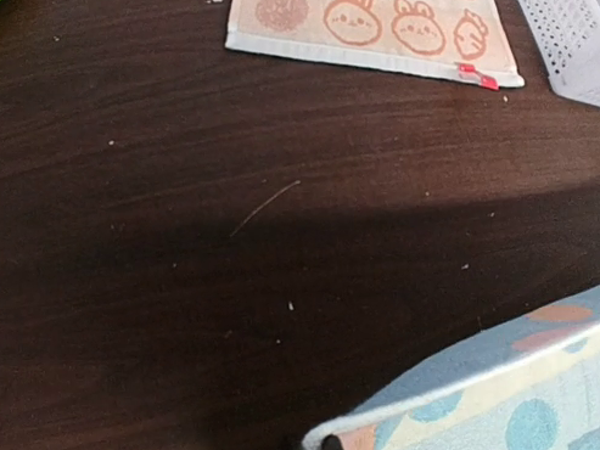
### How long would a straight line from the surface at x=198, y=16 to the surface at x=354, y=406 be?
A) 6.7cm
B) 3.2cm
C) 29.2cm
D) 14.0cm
C

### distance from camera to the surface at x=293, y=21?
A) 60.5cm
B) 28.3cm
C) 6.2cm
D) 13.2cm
B

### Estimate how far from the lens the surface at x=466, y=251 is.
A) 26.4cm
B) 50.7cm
A

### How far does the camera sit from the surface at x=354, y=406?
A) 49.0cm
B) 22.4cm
B

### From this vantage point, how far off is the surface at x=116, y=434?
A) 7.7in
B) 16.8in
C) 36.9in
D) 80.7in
A

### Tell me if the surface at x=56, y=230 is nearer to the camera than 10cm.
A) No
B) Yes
A

